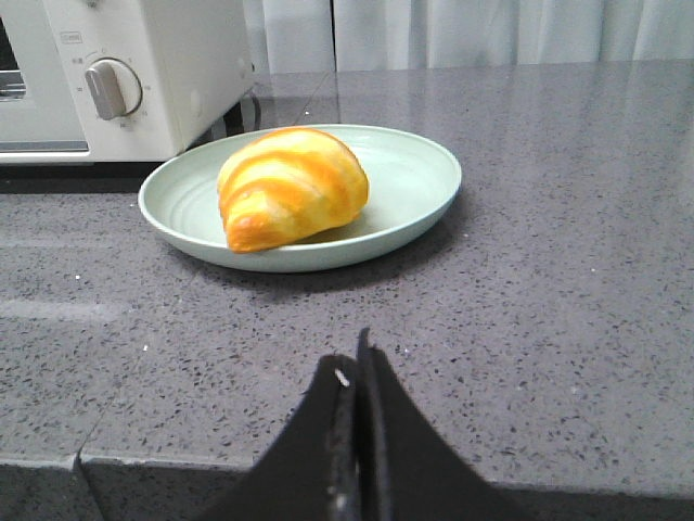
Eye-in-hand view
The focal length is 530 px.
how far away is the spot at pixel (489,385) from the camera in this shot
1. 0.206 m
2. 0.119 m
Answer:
1. 0.206 m
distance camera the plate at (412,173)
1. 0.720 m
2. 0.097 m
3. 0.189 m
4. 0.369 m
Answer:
4. 0.369 m
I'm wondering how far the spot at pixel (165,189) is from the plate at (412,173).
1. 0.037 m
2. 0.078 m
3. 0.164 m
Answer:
3. 0.164 m
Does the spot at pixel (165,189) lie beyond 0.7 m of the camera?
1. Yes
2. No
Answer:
2. No
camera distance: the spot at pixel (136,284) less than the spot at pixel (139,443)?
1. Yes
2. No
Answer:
2. No
